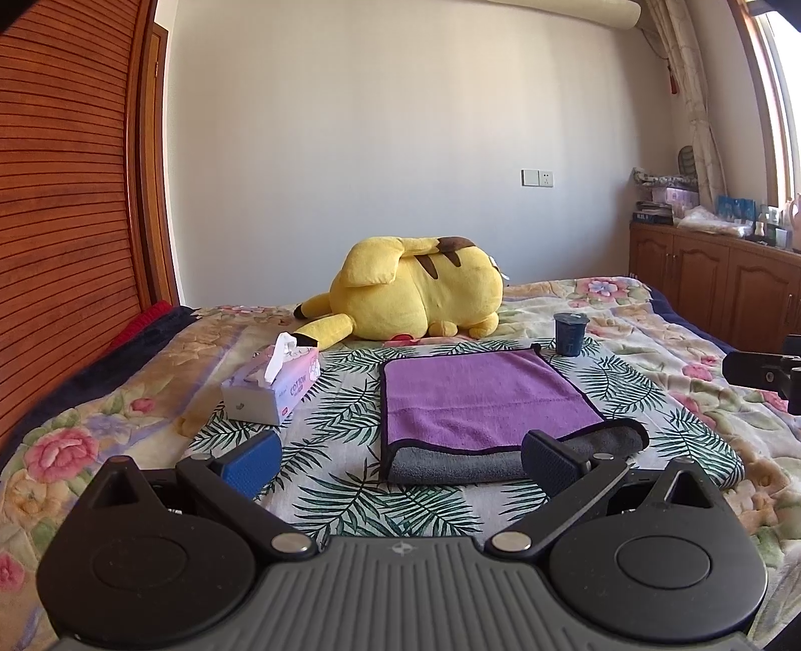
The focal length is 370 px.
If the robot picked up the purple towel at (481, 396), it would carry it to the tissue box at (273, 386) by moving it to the left in the frame.
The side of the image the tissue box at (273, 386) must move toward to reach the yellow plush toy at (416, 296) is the right.
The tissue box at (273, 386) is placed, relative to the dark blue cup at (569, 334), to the left in this shot.
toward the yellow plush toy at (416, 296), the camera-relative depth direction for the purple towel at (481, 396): farther
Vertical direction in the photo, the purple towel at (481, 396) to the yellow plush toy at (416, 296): up.
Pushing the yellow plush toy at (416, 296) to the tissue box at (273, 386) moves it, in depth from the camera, closer
